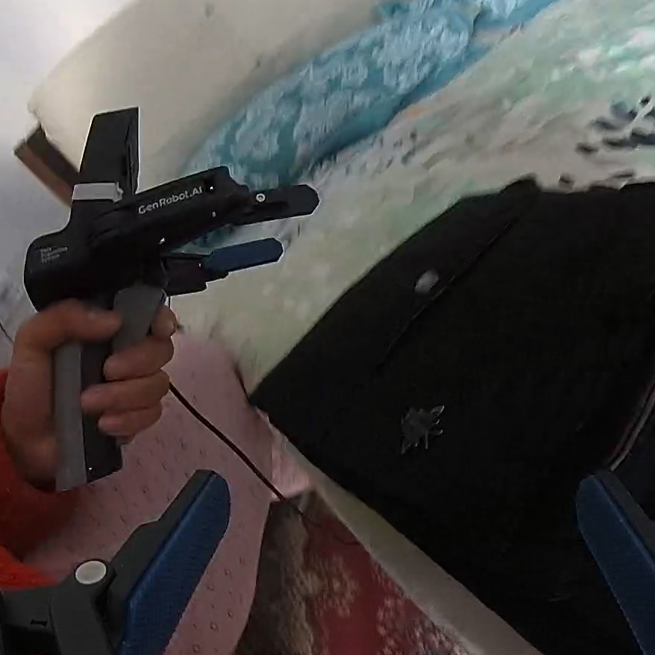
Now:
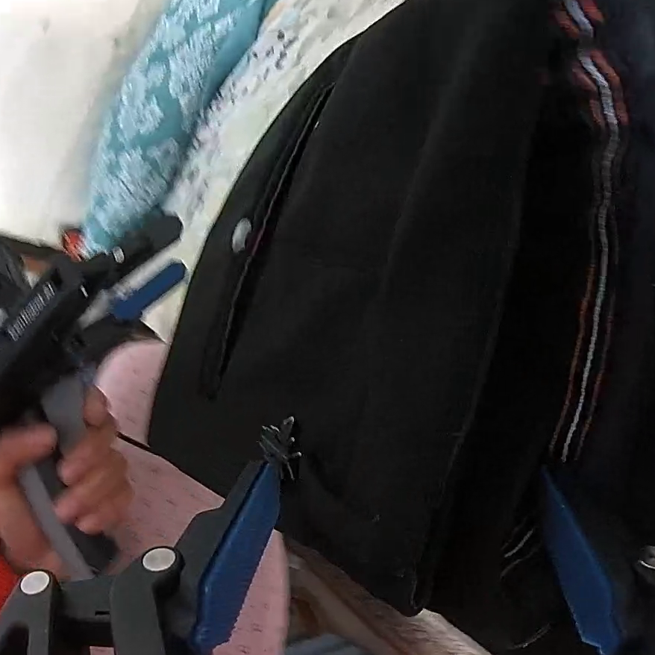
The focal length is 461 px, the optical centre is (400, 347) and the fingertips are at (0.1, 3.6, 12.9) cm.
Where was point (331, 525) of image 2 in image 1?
[427, 494]
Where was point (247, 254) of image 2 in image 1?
[430, 295]
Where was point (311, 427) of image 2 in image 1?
[449, 420]
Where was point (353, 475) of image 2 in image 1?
[465, 460]
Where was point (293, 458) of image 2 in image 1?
[433, 434]
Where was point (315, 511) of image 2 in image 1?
[416, 482]
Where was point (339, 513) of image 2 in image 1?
[441, 486]
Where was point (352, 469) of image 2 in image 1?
[465, 456]
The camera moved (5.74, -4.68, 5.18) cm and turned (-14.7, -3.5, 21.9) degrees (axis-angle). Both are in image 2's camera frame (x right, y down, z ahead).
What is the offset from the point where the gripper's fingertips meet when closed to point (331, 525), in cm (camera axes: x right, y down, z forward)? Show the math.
In image 1: (427, 494)
Lens distortion: small
Without the rotation = (427, 494) rotated by (14.7, 3.5, -21.9) degrees = (482, 350)
Parallax in y = 350 - 525 = -175 px
Pixels from centre = 350 - 347 = 3 px
Depth = (focal length * move down - pixels from centre * move ahead) / parallax = (461 * (-4.68) - 3 * 5.18) / (-175) = (-2157.48 - 15.54) / (-175) = -2173.02 / (-175) = 12.4 cm
Right of the camera: about -2.0 cm
Down from the camera: about 5.1 cm
Offset = (right, down, depth) - fingertips = (-2.0, 5.1, 12.4) - (0.1, 3.6, 12.9) = (-2.1, 1.5, -0.5) cm
Between the fingers? maybe
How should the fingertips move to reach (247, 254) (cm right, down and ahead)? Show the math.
In image 1: (430, 295)
Lens distortion: small
Without the rotation = (430, 295) rotated by (14.7, 3.5, -21.9) degrees = (414, 157)
Parallax in x = 414 - 247 = 167 px
Pixels from centre = 414 - 400 = 14 px
Depth = (focal length * move right - pixels from centre * move ahead) / parallax = (461 * 5.74 - 14 * 5.18) / 167 = (2646.14 - 72.52) / 167 = 2573.62 / 167 = 15.4 cm
Right of the camera: about -5.4 cm
Down from the camera: about -3.3 cm
Offset = (right, down, depth) - fingertips = (-5.4, -3.3, 15.4) - (0.1, 3.6, 12.9) = (-5.5, -6.9, 2.5) cm
Between the fingers? no
